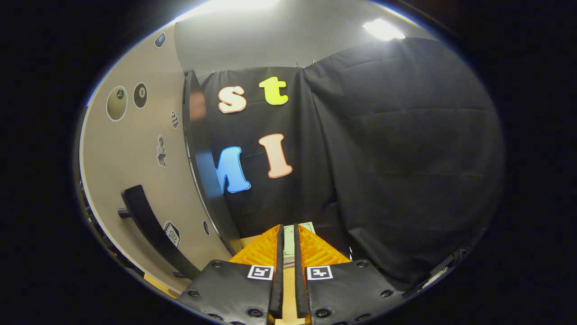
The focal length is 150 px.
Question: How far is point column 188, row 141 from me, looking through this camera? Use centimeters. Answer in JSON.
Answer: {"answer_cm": 30.4}

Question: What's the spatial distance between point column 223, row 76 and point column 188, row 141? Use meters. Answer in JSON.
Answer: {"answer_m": 0.822}

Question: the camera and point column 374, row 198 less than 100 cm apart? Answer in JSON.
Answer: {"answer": true}

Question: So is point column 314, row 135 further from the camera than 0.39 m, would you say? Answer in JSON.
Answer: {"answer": true}

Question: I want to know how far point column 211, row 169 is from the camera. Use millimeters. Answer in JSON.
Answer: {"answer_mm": 537}

